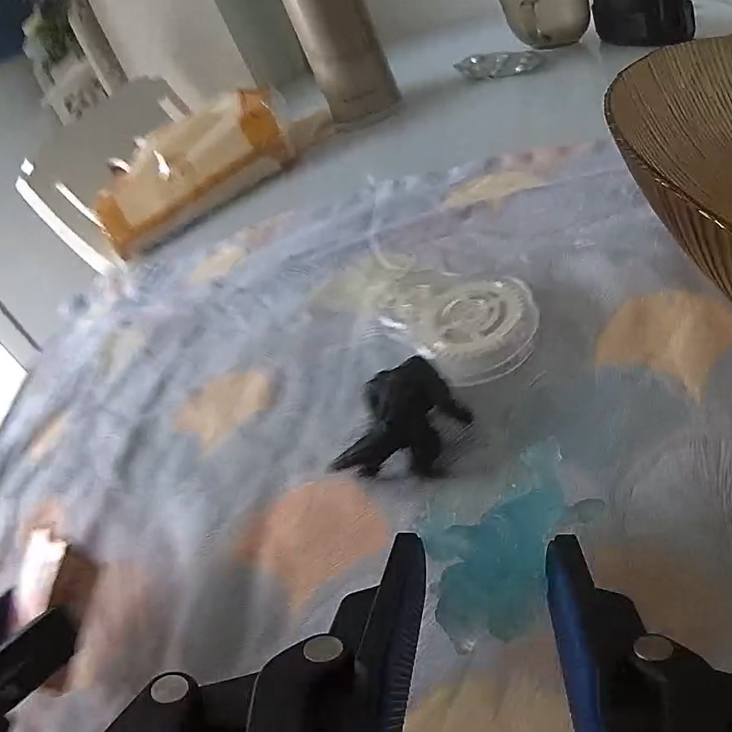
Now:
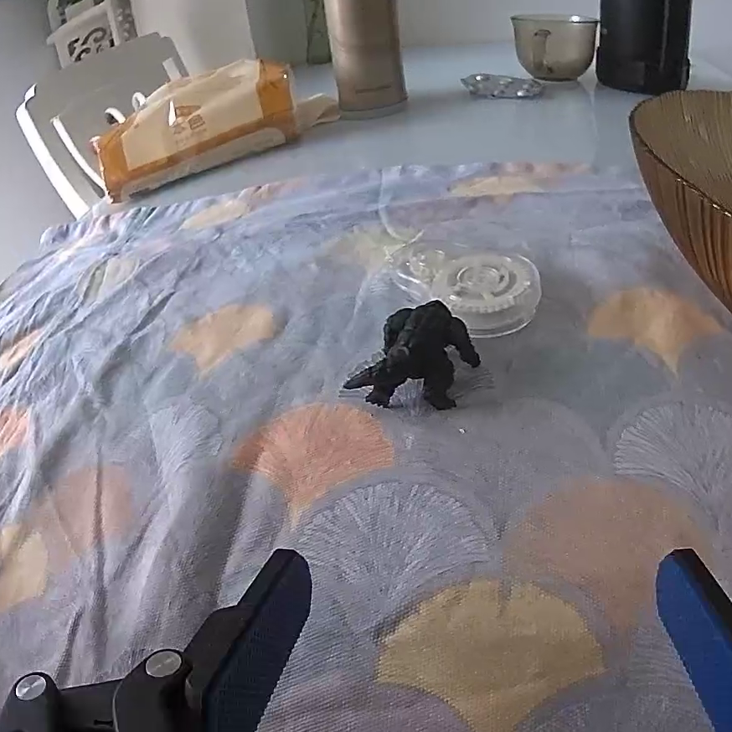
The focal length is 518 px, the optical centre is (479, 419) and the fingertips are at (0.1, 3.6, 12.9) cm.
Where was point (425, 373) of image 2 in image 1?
[410, 443]
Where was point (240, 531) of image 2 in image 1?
[247, 629]
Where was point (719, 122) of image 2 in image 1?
[725, 75]
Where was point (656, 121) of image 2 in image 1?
[645, 93]
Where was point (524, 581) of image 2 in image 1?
[521, 676]
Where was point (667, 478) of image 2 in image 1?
[685, 542]
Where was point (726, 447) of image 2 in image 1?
out of view
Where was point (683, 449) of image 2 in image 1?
[705, 502]
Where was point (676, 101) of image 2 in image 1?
[669, 61]
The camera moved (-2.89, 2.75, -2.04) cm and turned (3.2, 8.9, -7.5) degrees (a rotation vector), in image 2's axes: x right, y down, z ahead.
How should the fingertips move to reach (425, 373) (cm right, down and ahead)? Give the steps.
Same point in image 1: (410, 443)
Lens distortion: small
Without the rotation = (410, 443) rotated by (-3.2, -8.9, 7.5) degrees = (321, 458)
Shift in x = 321 - 425 = -104 px
Pixels from centre = 321 - 479 = -158 px
Depth = (focal length · move right - pixels from centre · move ahead) / shift = (518 · (-2.89) - (-158) · (-2.04)) / (-104) = (-1497.02 - 322.32) / (-104) = -1819.34 / (-104) = 17.5 cm
Right of the camera = (x - centre x) · depth / focal length = (425 - 479) · 17.5 / 518 = -1.8 cm
Down from the camera = (y - centre y) · depth / focal length = (373 - 419) · 17.5 / 518 = -1.6 cm
Offset = (right, down, depth) - fingertips = (-1.8, -1.6, 17.5) - (0.1, 3.6, 12.9) = (-1.9, -5.2, 4.6) cm
Between the fingers? no
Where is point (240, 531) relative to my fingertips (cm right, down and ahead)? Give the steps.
Same point in image 1: (247, 629)
Lens distortion: too large to triangulate
Estimated depth ≈ 14.8 cm
Right of the camera ≈ -7.5 cm
Down from the camera ≈ 3.5 cm
Offset = (right, down, depth) - fingertips = (-7.5, 3.5, 14.8) - (0.1, 3.6, 12.9) = (-7.6, -0.1, 1.9) cm
Between the fingers? no
